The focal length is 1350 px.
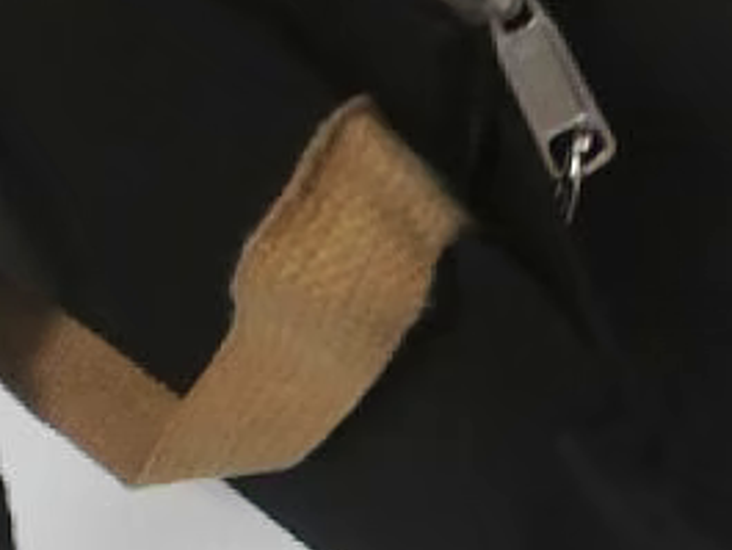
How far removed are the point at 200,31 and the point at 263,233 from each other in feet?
0.100

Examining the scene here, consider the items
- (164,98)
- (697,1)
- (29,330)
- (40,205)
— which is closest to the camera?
(697,1)

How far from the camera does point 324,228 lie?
0.572 feet

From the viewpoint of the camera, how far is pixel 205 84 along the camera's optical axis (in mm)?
192

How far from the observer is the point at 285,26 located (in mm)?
180

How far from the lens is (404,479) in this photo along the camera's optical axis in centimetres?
23.2

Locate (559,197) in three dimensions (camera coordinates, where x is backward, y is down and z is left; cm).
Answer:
(-16.9, -1.0, -2.4)

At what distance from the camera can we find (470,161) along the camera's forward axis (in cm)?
17.3

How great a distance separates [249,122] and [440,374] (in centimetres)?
4.5

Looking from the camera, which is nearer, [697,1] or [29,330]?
[697,1]

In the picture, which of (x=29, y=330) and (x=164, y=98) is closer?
(x=164, y=98)

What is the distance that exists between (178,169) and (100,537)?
17.0 cm

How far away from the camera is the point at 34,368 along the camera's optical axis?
0.311m

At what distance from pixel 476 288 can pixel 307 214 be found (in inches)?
0.96

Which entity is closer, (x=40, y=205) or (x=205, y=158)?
(x=205, y=158)

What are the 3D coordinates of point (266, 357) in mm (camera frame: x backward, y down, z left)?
(-225, 14, 17)

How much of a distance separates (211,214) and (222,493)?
14.9 centimetres

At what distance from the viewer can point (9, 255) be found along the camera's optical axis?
0.964 ft

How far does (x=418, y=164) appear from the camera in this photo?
0.552 ft

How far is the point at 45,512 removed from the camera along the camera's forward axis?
1.188 ft

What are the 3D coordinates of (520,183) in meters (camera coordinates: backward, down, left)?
(-0.171, -0.011, -0.019)

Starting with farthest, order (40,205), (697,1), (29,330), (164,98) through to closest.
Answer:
(29,330) → (40,205) → (164,98) → (697,1)

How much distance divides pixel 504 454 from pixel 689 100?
2.19 inches
